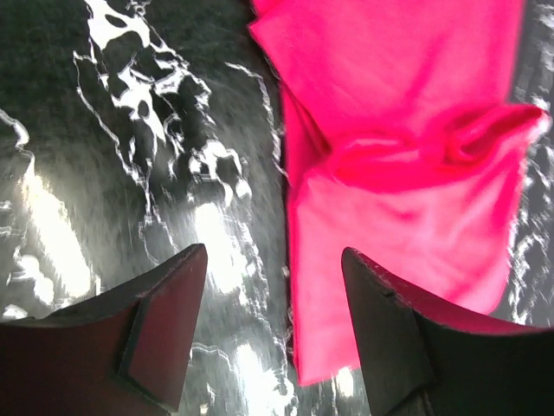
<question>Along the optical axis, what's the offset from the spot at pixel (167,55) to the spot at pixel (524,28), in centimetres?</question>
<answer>9.8 cm.</answer>
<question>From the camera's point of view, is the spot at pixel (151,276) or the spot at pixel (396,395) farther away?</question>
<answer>The spot at pixel (151,276), by depth.</answer>
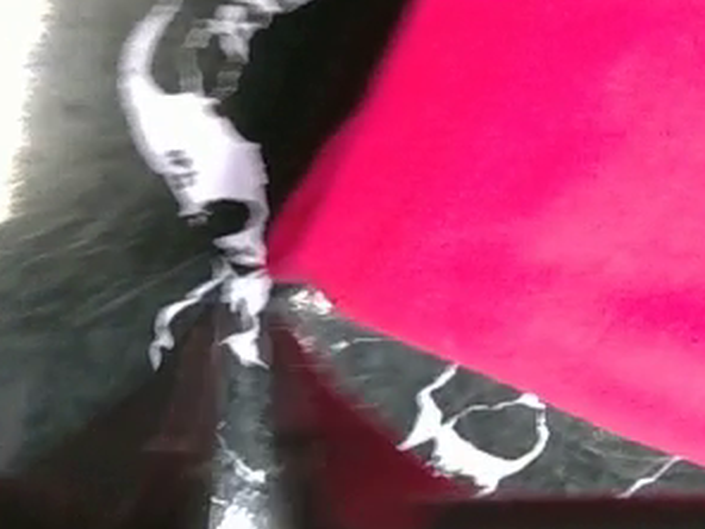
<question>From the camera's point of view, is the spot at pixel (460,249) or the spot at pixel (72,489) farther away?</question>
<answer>The spot at pixel (460,249), by depth.</answer>
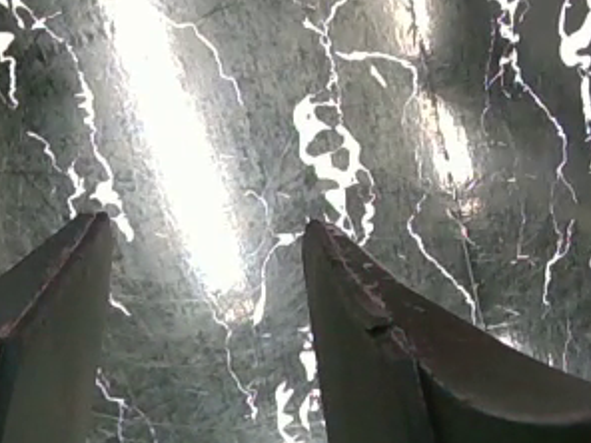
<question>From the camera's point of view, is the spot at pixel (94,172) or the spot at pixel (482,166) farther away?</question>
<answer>The spot at pixel (482,166), by depth.</answer>
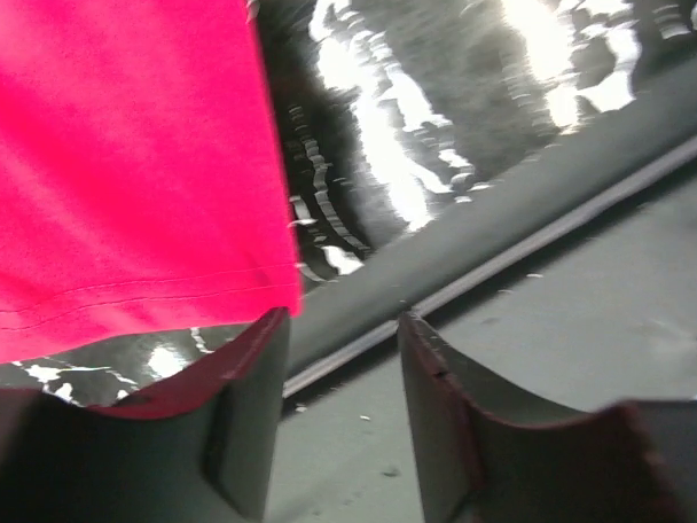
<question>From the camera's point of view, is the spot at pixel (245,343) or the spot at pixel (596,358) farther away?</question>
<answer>The spot at pixel (596,358), by depth.</answer>
